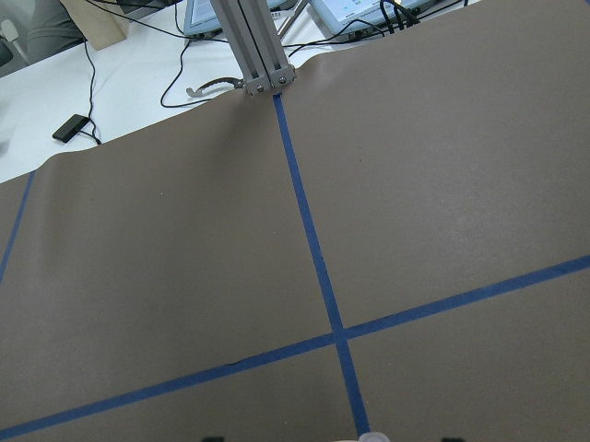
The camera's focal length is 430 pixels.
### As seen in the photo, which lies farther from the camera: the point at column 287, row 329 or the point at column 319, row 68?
the point at column 319, row 68

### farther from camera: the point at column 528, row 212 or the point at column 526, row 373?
the point at column 528, row 212

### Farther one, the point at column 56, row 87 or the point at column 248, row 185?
the point at column 56, row 87

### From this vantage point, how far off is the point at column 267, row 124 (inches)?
21.8 in

